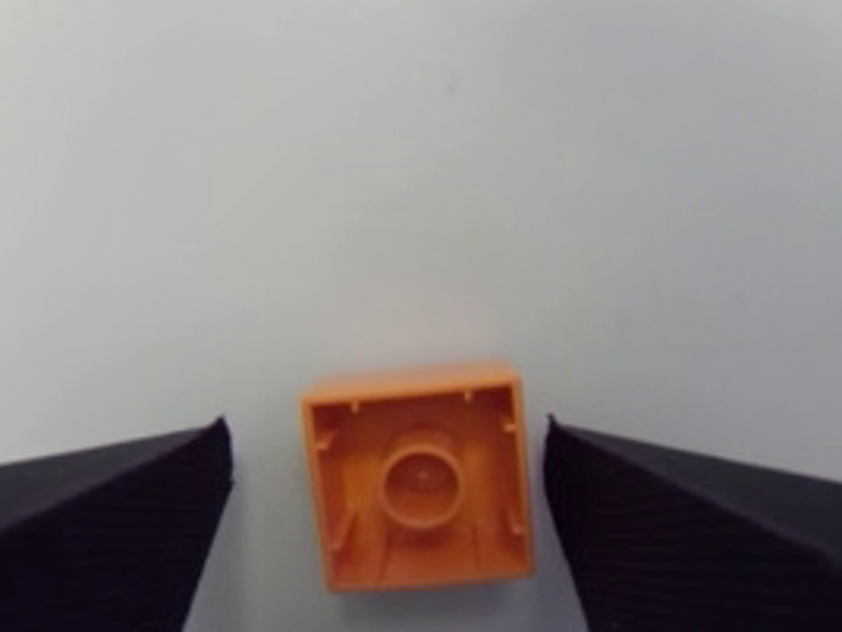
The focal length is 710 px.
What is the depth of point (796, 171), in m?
0.115
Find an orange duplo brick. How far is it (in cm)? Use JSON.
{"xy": [410, 432], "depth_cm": 10.3}
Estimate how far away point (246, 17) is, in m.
0.124
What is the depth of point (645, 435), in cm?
11.8
